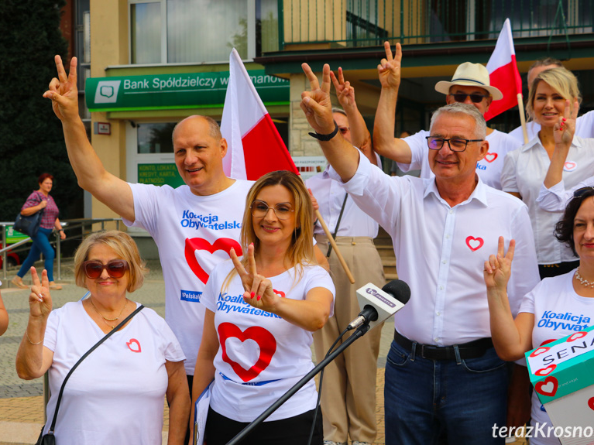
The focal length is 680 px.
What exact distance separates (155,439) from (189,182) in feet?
4.12

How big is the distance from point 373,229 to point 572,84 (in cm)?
177

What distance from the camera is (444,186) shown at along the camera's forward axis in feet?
10.5

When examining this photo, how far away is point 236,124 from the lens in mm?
4534

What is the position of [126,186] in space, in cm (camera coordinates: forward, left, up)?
(351, 88, 19)

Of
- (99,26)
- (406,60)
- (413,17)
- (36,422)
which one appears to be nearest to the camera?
(36,422)

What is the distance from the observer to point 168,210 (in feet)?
11.5

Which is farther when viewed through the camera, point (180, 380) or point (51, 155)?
point (51, 155)

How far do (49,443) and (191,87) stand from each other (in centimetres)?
1428

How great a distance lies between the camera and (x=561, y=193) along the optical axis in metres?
3.63

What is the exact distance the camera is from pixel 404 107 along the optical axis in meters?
14.4

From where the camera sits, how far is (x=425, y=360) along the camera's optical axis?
3095 mm

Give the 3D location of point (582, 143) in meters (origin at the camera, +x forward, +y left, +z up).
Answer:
(3.99, -1.67, 0.46)

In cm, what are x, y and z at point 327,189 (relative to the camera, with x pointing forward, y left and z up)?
(511, -23, 24)

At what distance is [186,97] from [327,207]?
39.6ft

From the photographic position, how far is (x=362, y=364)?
483cm

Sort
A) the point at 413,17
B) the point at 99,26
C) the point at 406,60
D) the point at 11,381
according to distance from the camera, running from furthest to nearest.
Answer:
the point at 99,26 > the point at 413,17 > the point at 406,60 > the point at 11,381

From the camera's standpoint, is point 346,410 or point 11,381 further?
point 11,381

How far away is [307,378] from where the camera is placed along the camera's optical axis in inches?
84.8

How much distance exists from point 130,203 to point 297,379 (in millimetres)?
1324

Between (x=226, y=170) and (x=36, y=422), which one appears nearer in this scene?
(x=226, y=170)

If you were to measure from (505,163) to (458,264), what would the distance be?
128cm

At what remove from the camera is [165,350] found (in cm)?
315
